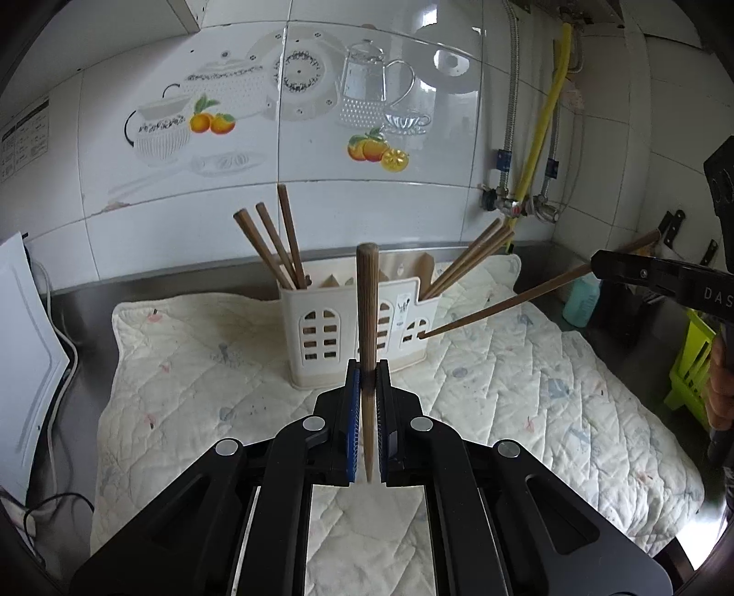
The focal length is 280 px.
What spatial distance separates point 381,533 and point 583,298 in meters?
0.572

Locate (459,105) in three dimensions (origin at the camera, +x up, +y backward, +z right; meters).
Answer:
(0.324, -0.383, 0.152)

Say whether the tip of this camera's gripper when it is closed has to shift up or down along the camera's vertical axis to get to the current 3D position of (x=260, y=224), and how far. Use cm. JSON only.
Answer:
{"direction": "up", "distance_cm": 13.9}

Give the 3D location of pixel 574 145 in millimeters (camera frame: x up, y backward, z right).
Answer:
(378, -492, 510)

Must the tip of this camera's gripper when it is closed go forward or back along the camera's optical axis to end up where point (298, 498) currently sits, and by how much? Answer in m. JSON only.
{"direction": "back", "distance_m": 0.084}

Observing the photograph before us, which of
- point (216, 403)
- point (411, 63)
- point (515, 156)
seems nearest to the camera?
point (216, 403)

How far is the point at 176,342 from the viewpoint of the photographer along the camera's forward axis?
359 mm

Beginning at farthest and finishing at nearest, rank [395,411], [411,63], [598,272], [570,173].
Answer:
[570,173], [411,63], [598,272], [395,411]

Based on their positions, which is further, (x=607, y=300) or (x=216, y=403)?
(x=607, y=300)

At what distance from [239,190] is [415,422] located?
1.250 feet

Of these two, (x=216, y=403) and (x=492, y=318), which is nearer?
(x=216, y=403)

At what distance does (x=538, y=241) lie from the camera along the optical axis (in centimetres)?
60.5

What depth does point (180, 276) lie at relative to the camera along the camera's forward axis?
0.345 metres

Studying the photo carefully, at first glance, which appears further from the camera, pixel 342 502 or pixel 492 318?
pixel 492 318

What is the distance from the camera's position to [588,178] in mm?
483

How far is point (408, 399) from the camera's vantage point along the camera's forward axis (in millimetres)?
91

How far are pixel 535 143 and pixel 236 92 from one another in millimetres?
515

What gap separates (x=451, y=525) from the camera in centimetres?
3.9

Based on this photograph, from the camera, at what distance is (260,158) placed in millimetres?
334

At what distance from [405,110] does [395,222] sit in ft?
0.615

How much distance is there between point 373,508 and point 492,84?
64.9cm

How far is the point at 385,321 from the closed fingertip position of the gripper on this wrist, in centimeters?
19.1

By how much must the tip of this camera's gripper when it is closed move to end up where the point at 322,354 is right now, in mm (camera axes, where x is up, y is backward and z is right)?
(-32, -186, -55)

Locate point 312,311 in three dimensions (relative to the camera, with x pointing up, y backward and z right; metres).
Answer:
(-0.015, -0.281, -0.059)

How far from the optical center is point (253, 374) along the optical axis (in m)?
0.343

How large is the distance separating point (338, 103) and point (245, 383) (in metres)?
0.401

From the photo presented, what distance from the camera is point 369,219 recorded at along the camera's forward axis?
0.441m
